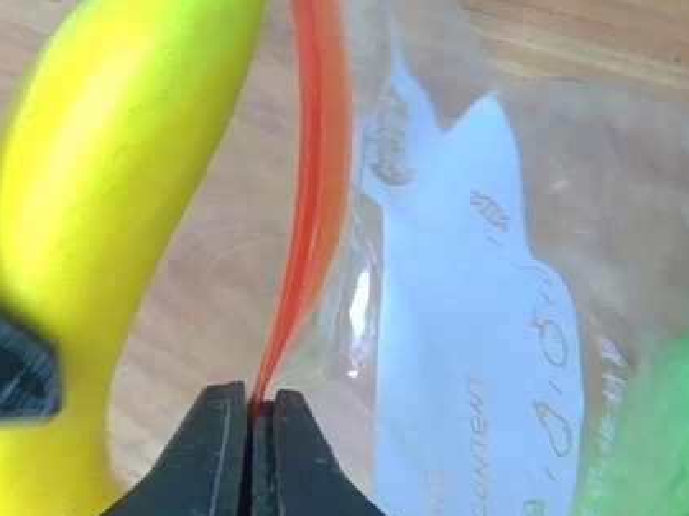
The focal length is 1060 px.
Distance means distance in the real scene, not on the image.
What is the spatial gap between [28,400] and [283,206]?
0.267 meters

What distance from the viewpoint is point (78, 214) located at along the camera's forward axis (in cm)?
15.8

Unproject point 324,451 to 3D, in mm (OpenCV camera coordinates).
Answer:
(-2, 22, 120)

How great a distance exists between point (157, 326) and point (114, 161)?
0.951 ft

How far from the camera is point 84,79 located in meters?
0.155

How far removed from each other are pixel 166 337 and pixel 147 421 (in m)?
0.036

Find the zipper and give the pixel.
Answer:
[314, 129]

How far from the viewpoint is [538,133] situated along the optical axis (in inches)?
14.79

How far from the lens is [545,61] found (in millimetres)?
395

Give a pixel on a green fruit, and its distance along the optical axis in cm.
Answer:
[684, 439], 29.4 cm

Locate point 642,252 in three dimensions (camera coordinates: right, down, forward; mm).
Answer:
(90, -2, 334)

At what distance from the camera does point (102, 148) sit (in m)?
0.156

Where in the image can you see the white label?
(474, 322)

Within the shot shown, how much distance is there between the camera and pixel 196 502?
101 mm

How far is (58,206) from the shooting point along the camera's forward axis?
0.517 feet

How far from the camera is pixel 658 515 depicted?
0.954 ft
